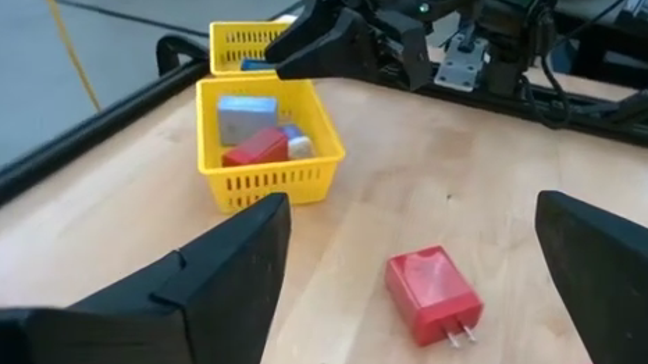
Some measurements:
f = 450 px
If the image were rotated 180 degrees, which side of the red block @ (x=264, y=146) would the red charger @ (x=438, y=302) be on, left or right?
left
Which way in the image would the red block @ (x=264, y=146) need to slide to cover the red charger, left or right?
right
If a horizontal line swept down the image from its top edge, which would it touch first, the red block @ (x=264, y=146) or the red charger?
the red block
